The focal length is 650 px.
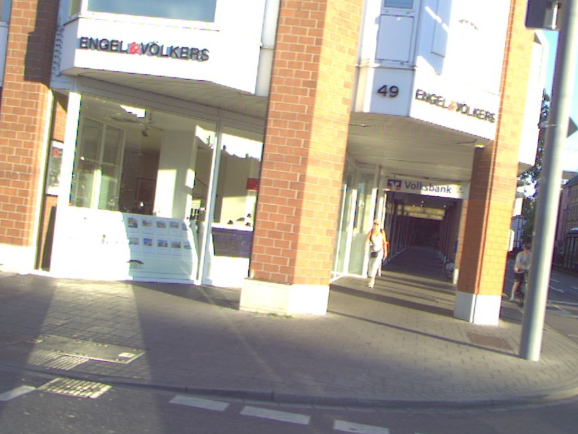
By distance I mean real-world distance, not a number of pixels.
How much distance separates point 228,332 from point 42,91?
207 inches

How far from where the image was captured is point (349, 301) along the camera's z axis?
12.6m

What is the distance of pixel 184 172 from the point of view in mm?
14622

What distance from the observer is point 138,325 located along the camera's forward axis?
787 centimetres

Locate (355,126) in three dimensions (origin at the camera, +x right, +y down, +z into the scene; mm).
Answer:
(1252, -1629, 12326)

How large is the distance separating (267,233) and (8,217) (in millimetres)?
4241

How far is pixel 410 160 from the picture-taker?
55.3 ft

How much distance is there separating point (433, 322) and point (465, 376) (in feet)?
13.9

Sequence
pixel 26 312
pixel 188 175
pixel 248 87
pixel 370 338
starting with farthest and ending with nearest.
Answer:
pixel 188 175
pixel 248 87
pixel 370 338
pixel 26 312

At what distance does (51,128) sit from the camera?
10974 millimetres

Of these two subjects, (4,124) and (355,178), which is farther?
(355,178)

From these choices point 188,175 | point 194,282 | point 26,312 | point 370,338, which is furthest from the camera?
point 188,175

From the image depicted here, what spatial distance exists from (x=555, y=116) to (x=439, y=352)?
11.5 ft

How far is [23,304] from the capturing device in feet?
27.2

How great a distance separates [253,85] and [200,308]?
3.36 metres

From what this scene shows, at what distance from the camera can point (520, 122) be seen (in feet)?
42.1

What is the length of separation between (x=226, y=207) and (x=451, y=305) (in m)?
7.46

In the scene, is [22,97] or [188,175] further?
[188,175]

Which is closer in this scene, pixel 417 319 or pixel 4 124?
pixel 4 124

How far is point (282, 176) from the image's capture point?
395 inches

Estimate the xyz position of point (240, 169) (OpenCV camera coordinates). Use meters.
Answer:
(-1.45, -1.35, 19.43)

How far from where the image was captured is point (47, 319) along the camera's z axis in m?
7.63

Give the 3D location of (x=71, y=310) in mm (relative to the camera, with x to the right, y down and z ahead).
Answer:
(-2764, 1147, 8314)
